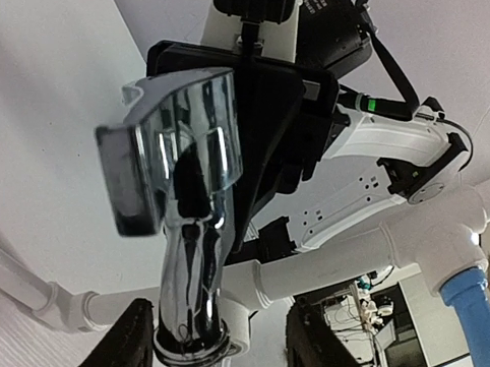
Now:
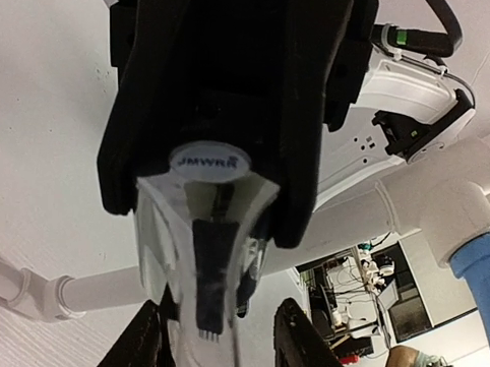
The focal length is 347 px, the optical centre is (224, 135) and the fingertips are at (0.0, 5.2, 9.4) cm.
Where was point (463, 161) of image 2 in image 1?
[455, 205]
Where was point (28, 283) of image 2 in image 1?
[56, 295]
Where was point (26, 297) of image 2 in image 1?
[53, 308]
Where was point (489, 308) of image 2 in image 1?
[472, 331]
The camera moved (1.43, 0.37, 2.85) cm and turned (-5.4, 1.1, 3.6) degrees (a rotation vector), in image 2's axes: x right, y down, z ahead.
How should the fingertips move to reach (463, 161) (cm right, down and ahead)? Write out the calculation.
Match in image 1: (455, 205)
Lens distortion: too large to triangulate
Estimated depth ≈ 14.6 cm
Right of the camera ≈ 12.1 cm
Down from the camera ≈ 1.3 cm
From the fingertips = (right, down, depth) - fingertips = (12.1, 1.3, 14.6) - (0.0, 5.2, 9.4) = (12.1, -3.9, 5.2) cm
If I closed now, would that point be between the fingertips? no
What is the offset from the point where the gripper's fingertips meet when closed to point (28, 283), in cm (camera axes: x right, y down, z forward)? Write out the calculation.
Match in image 1: (56, 295)
Lens distortion: too large to triangulate
Estimated depth ≈ 20.4 cm
Right of the camera ≈ -13.9 cm
Down from the camera ≈ 10.5 cm
From the fingertips = (right, down, depth) - fingertips = (-13.9, 10.5, 20.4) - (0.0, 5.2, 9.4) = (-13.9, 5.3, 11.0) cm
If I closed now, would that point be between the fingertips? no
